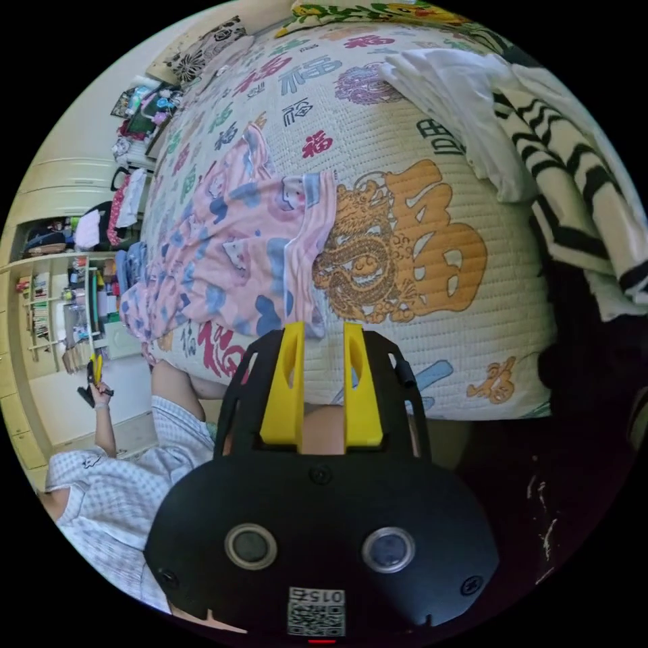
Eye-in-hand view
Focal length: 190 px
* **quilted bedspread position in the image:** (418, 317)
